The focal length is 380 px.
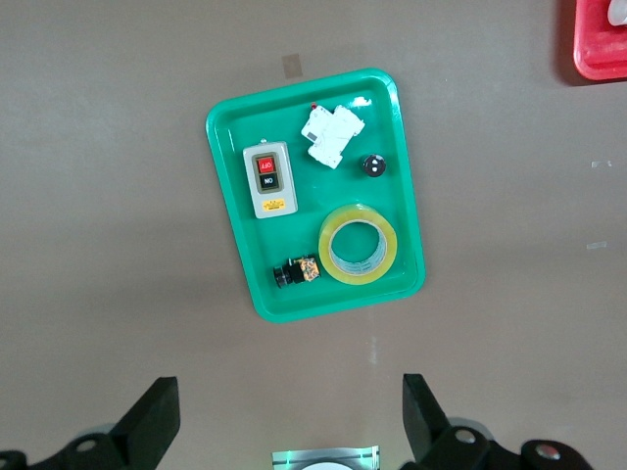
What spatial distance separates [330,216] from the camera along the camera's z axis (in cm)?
55.0

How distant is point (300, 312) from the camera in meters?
0.58

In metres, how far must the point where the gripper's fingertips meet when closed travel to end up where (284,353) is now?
0.48

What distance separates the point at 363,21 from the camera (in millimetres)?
509

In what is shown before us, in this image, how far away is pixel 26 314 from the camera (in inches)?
23.85

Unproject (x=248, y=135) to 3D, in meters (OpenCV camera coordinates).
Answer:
(-0.097, -0.148, 0.541)

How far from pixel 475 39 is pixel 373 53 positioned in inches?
5.56

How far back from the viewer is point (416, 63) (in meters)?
0.52

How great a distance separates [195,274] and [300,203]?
0.20 meters

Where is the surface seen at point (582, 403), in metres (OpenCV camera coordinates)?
(0.469, 0.291, 0.664)

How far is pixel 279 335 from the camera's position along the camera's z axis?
62.1 centimetres

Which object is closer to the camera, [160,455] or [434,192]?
[160,455]

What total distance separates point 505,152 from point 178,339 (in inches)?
23.05

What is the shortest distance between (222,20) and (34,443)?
76.9 centimetres

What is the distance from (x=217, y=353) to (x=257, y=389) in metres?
0.09

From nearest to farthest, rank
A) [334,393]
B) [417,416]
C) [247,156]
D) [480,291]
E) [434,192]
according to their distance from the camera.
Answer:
[417,416]
[247,156]
[434,192]
[480,291]
[334,393]

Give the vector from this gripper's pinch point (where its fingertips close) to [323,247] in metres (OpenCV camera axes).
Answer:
(0.020, -0.051, 0.370)

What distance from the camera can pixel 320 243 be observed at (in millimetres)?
534

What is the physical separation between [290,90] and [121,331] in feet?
1.52

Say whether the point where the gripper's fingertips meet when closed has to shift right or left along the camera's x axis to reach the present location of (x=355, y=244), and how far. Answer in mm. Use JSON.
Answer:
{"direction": "right", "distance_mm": 70}

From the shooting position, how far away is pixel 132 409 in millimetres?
123

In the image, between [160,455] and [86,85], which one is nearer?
[160,455]

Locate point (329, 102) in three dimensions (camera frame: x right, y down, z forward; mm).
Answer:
(18, -191, 530)

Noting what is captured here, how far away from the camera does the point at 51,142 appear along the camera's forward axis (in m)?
0.54

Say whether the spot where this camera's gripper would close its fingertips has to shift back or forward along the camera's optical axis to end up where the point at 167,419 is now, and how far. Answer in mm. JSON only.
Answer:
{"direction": "back", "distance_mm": 26}

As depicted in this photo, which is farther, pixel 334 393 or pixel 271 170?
pixel 334 393

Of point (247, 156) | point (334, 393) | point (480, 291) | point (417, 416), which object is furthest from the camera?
point (334, 393)
